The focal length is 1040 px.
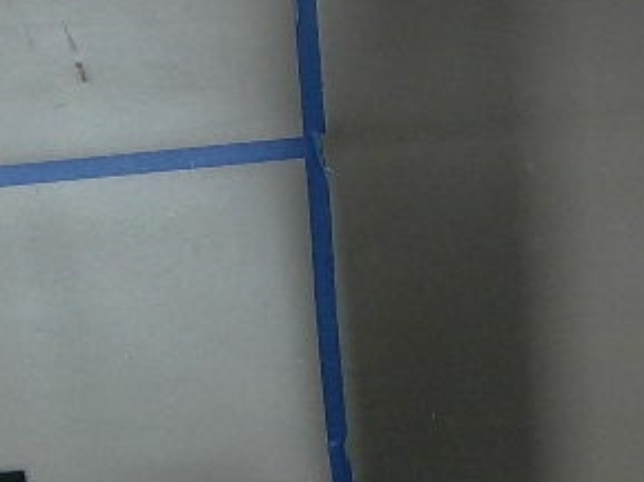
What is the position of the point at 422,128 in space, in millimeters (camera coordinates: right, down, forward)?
(45, -51, 472)

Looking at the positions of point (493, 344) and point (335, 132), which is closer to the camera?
point (335, 132)

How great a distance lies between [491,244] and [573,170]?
0.05 meters

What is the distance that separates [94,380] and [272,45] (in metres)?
0.19

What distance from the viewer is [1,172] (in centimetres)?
46.8

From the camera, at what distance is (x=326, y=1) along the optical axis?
1.472ft

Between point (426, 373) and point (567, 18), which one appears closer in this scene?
point (567, 18)

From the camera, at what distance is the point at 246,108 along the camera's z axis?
465 millimetres

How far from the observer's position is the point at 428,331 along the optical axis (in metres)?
0.51

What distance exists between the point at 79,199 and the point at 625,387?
279 millimetres

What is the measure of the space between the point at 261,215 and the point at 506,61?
13.0 centimetres

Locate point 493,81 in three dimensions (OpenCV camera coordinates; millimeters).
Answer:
(76, -71, 466)

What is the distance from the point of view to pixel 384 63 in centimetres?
46.0

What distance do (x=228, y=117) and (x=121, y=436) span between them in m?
0.17

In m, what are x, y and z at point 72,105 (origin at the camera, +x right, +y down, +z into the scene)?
(-0.112, -0.060, 0.460)

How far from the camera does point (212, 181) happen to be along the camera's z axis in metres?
0.48

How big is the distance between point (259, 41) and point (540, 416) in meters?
0.23

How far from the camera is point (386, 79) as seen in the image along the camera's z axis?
0.46 metres

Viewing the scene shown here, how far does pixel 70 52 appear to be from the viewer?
0.45 meters

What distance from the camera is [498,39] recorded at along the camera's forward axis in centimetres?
45.9

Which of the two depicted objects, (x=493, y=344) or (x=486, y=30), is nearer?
(x=486, y=30)
